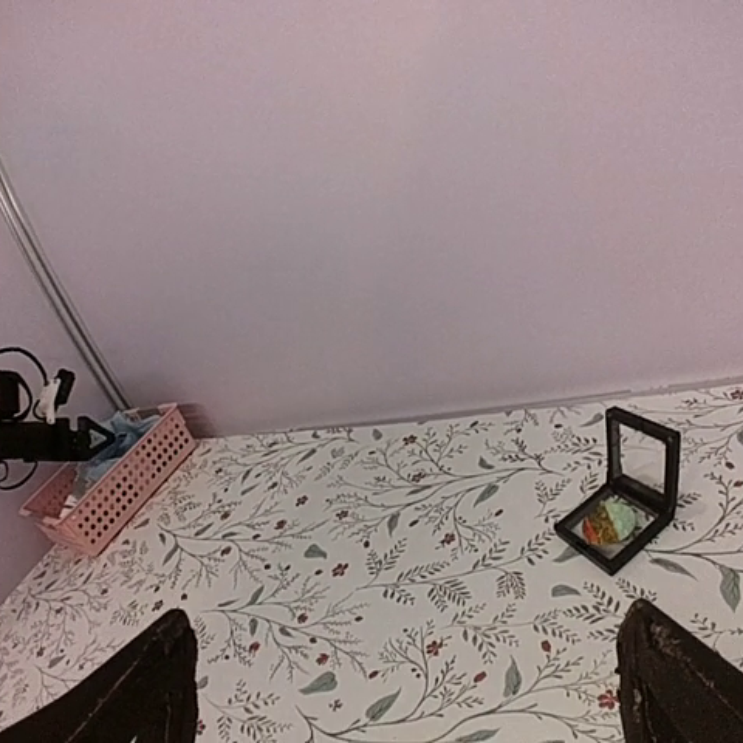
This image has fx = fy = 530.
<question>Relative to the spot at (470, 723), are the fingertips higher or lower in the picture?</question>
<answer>higher</answer>
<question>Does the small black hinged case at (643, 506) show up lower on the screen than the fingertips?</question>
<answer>no</answer>
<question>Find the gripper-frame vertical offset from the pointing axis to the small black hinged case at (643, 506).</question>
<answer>17.4 cm down</answer>
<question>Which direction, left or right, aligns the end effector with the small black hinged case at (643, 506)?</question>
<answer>right</answer>
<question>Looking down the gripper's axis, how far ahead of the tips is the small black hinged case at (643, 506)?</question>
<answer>23.4 cm</answer>
